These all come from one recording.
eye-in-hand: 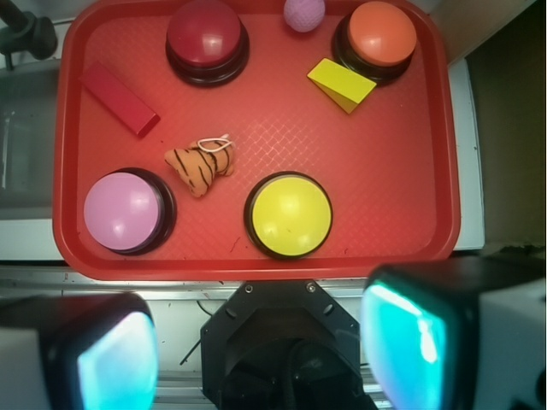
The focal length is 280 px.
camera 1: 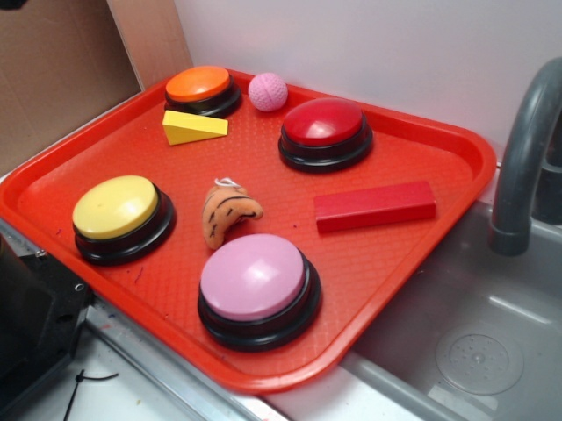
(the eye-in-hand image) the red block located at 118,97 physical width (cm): 3
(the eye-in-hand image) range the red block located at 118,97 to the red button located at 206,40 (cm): 10
